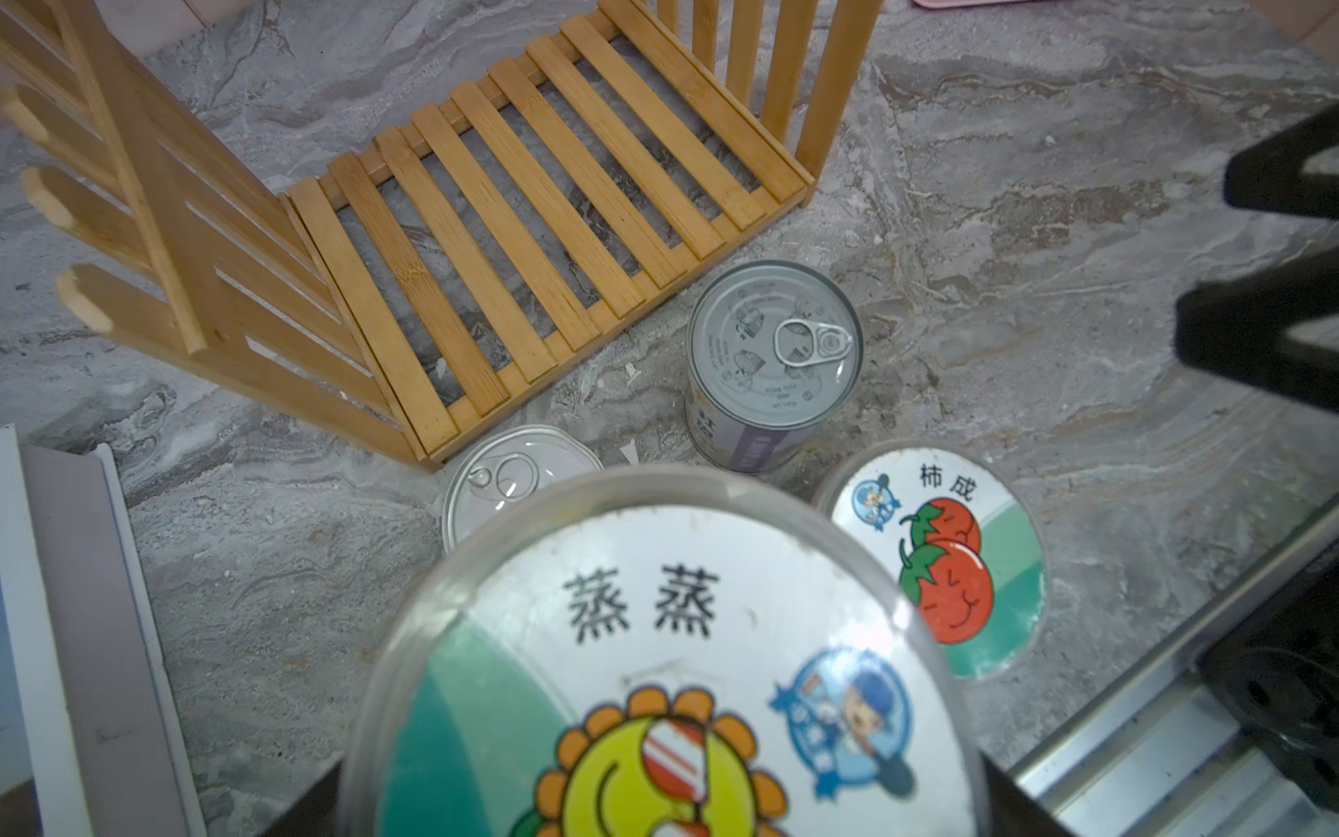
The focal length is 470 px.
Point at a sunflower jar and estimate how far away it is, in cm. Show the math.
Location: (666, 652)
Opposite edges: (381, 651), (938, 651)
Span in the image = 938 − 381 = 557 px
Physical span ≈ 7.6 cm
Depth = focal length × physical span ÷ span in the image = 470 × 7.6 ÷ 557 = 6.4 cm
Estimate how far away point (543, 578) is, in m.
0.065
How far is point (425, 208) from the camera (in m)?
0.295
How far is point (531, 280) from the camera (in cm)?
27.6
